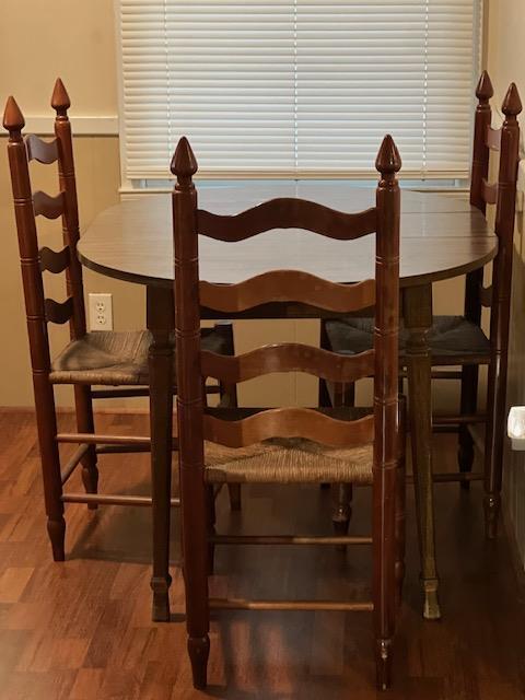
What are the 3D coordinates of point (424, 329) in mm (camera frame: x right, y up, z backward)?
(341, 42, -2248)

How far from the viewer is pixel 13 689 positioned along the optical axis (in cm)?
217

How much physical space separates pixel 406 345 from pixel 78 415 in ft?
3.30

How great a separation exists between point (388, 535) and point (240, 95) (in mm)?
1695

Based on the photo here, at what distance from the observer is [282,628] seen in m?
2.37

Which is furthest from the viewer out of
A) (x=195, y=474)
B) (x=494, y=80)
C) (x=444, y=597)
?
(x=494, y=80)

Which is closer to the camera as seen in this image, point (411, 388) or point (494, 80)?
point (411, 388)

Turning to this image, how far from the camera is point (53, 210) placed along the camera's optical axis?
8.71ft

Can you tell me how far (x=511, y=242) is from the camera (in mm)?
2484

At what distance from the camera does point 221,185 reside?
3396mm

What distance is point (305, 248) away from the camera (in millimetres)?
2434

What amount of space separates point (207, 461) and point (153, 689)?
1.59 feet

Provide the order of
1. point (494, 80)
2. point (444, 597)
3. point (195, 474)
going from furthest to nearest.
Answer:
point (494, 80) → point (444, 597) → point (195, 474)

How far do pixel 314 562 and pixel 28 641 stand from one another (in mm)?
713

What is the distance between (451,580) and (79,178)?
1.70 m

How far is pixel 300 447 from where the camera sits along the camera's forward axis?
2.16 meters

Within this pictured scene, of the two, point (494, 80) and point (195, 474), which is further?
point (494, 80)

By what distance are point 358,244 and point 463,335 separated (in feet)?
1.38

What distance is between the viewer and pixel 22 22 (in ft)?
10.6

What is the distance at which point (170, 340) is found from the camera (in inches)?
89.8

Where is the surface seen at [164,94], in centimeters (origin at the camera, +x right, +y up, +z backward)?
(-30, 78, -328)

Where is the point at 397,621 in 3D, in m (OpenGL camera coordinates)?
(0.30, -0.61, -2.38)
